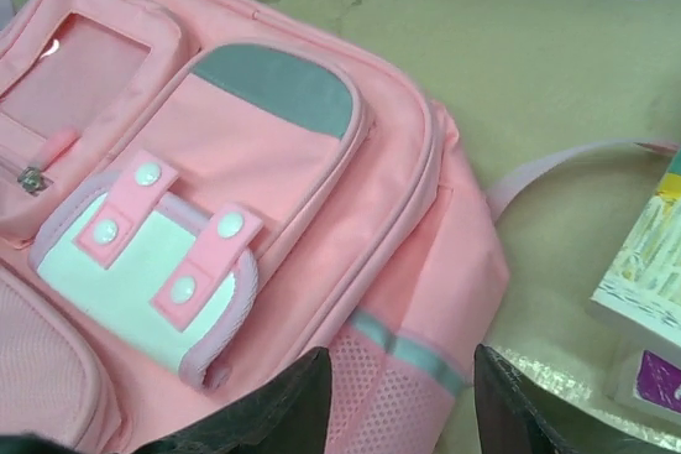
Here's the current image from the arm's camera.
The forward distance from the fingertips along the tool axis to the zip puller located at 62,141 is 13.7 cm.
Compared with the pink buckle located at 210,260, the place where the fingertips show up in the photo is lower.
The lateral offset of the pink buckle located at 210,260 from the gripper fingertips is 8.0 cm to the left.
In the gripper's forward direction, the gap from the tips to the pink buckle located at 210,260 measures 6.0 cm.
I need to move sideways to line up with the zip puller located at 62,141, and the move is 17.4 cm to the left.
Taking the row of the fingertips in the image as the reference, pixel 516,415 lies below it.
